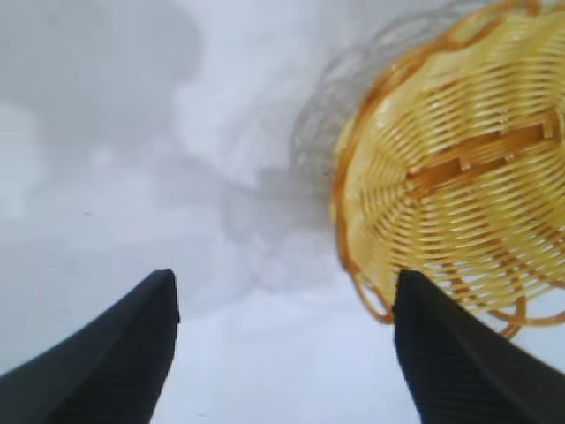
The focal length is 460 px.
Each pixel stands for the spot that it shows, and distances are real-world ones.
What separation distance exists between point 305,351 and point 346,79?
0.428ft

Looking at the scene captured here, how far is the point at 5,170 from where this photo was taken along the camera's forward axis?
178 millimetres

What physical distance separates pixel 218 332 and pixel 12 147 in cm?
11.6

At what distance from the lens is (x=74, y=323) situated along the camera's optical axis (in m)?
0.198

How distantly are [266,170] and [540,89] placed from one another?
0.130 metres

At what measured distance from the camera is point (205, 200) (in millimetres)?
197

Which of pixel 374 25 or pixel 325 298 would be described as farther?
pixel 325 298

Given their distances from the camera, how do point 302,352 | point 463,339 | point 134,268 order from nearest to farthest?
point 463,339 → point 134,268 → point 302,352

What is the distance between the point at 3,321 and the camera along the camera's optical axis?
0.192 metres

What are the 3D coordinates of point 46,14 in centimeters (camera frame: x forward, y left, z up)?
(16.7, 8.8, 6.8)

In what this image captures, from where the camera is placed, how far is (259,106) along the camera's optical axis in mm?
193

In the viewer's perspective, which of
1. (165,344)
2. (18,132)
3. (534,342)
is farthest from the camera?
(534,342)

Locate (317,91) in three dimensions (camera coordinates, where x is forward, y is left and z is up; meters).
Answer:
(0.197, -0.012, 0.047)

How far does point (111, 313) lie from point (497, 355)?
7.5cm

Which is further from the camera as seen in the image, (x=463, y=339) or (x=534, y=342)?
(x=534, y=342)

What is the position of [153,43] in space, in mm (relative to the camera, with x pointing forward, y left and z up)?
(178, 52, 61)

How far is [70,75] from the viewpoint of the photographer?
0.571 ft

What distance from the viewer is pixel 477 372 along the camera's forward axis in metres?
0.077

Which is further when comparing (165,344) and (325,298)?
(325,298)

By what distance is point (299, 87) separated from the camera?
195 millimetres

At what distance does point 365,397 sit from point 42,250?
17.0 centimetres

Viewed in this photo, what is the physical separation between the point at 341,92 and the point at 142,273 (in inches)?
4.60

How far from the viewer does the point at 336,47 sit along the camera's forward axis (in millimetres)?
194
